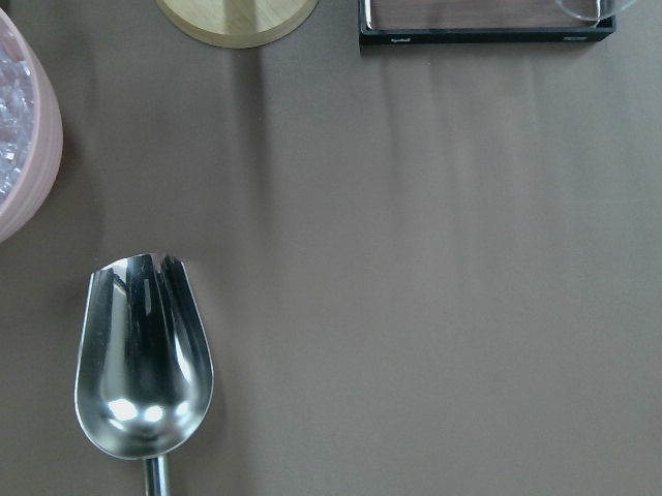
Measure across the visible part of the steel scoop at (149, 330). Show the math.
Physical size ~ 14.5 cm
Endpoints: (136, 457), (158, 255)
Size in the image = sqrt((158 - 136)**2 + (457 - 255)**2) = 203 px
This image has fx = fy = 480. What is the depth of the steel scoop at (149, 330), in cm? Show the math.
Distance = focal length * physical size / size in the image = 480 * 14.5 / 203 = 34.3 cm
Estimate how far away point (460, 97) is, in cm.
40.1
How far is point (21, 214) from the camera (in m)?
0.31
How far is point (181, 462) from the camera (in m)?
0.37
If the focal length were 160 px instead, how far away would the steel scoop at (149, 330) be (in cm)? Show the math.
Distance = focal length * physical size / size in the image = 160 * 14.5 / 203 = 11.4 cm
